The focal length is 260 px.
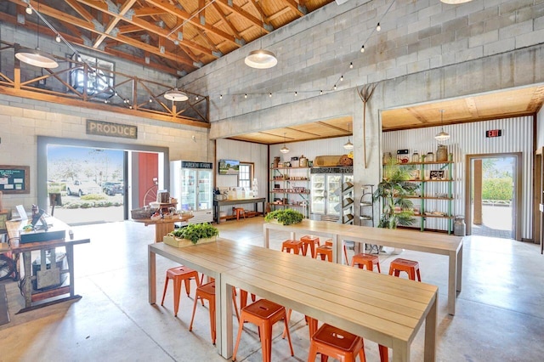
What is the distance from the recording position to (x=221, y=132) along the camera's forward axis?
27.9 feet

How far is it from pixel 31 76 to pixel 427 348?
10.1m

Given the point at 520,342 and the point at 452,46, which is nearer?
the point at 520,342

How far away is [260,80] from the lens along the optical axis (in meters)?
7.02

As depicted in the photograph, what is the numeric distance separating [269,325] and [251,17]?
22.7ft

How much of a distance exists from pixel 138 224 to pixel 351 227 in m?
7.19

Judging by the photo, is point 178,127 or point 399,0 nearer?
point 399,0

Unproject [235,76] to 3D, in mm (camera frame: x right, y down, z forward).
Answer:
(-1117, -3144, 7809)

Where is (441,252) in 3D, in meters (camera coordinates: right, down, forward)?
(1.91, 0.81, 2.91)

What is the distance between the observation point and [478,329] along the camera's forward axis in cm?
262

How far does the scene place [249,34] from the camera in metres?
7.41

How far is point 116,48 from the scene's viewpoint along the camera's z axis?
8.49m

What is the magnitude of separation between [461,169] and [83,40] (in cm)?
1133

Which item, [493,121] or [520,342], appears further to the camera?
[493,121]

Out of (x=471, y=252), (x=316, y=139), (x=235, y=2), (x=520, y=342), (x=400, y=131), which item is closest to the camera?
(x=520, y=342)

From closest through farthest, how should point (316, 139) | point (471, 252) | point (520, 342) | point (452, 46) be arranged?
point (520, 342)
point (452, 46)
point (471, 252)
point (316, 139)

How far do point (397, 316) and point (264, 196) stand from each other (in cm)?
1012

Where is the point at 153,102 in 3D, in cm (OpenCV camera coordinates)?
(-431, -286, 940)

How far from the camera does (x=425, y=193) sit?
7715 mm

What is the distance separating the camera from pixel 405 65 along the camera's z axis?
186 inches

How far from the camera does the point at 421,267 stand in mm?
4492

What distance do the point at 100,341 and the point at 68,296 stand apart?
1.30m

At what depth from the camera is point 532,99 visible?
17.0ft
